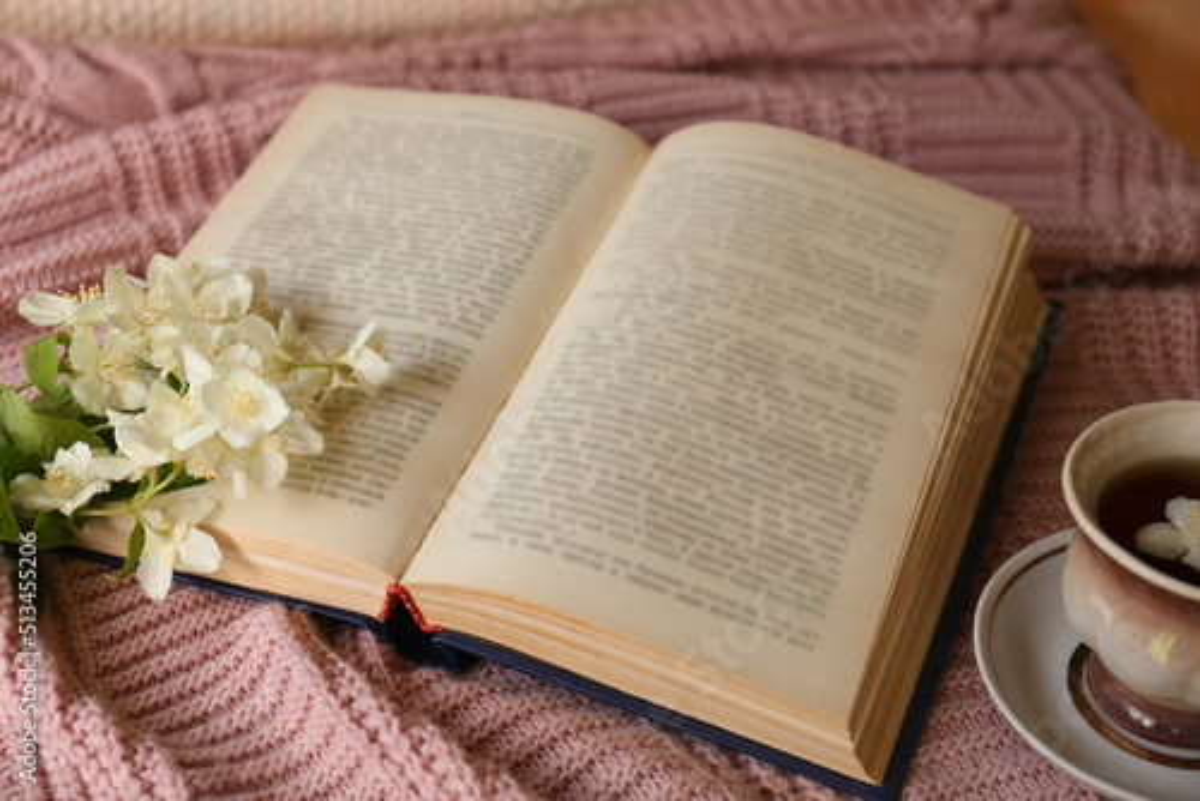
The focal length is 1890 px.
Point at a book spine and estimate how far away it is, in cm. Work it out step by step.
Pixel: (416, 634)
Edge pixels: (385, 603), (459, 672)
Apparent span = √((459 - 385)² + (672 - 603)²) = 101 px
Physical span ≈ 2.9 cm
Distance = focal length · physical span / apparent span = 1890 · 2.9 / 101 = 54.3 cm
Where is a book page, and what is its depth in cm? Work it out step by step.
Pixel: (733, 416)
Edge pixels: (560, 655), (906, 171)
Apparent span = √((906 - 560)² + (655 - 171)²) = 595 px
Physical span ≈ 17.3 cm
Distance = focal length · physical span / apparent span = 1890 · 17.3 / 595 = 55.0 cm
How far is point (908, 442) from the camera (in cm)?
54.9
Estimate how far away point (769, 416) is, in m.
0.55
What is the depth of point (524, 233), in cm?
60.4
